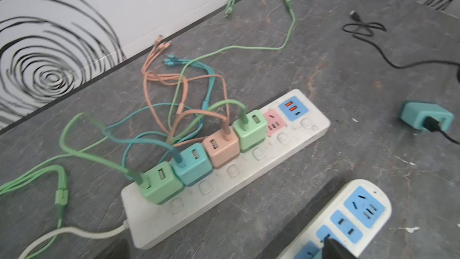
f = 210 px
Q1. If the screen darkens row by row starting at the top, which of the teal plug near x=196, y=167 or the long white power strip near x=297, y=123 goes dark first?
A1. the long white power strip

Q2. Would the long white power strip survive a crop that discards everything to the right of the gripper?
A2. no

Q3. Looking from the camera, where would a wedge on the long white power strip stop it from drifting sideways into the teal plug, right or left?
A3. left

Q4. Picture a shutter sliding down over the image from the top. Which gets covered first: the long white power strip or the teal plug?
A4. the long white power strip

